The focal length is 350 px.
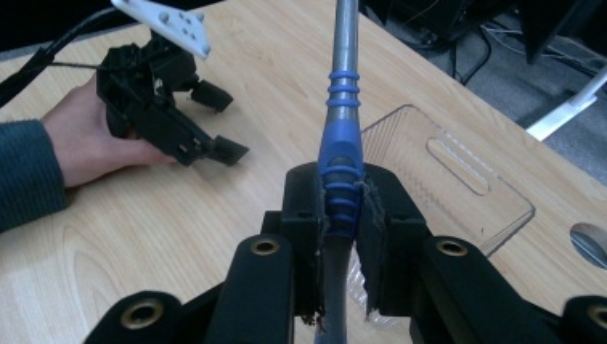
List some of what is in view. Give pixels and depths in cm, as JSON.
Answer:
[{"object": "tray", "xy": [460, 179], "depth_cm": 24.7}]

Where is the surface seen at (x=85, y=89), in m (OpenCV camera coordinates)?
(-0.185, -0.070, 0.294)

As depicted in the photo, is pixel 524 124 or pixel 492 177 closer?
pixel 492 177

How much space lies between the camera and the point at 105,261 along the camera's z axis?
27.7 cm

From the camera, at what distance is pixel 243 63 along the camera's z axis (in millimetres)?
449

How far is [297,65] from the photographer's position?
46.0cm

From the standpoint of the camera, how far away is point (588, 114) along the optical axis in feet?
4.881

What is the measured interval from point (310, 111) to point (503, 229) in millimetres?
243

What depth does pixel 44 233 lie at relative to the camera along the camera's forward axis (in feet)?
0.937

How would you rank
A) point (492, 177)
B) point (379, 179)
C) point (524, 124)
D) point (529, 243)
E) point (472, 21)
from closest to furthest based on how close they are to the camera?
point (379, 179)
point (492, 177)
point (529, 243)
point (524, 124)
point (472, 21)

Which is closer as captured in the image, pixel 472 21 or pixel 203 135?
pixel 203 135

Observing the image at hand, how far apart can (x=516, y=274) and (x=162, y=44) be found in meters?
0.356

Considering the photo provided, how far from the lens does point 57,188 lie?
0.280 metres

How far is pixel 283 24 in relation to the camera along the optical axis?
514mm

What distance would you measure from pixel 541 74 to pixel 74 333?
1.992m

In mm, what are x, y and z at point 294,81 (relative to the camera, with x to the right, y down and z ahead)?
(-11, -113, 438)

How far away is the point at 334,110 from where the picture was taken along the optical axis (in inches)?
4.06

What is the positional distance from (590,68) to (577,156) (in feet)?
2.180
